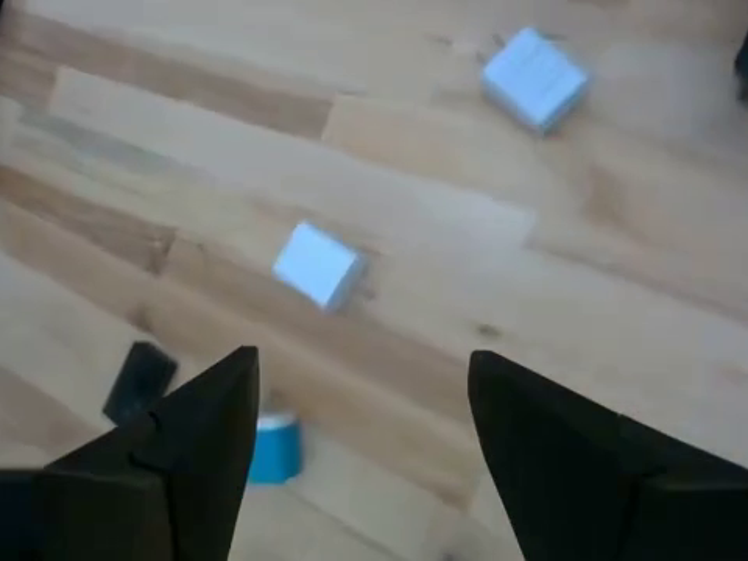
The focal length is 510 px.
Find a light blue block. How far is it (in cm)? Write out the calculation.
Position in the image: (535, 78)
Edges: (497, 51), (569, 111)
Span in pixels = √((569 - 497)² + (111 - 51)²) = 94 px
True span ≈ 5.2 cm
Distance = focal length · true span / span in pixels = 510 · 5.2 / 94 = 28.2 cm
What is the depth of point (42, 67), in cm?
46.2
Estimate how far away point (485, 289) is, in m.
0.298
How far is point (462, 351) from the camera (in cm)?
30.0
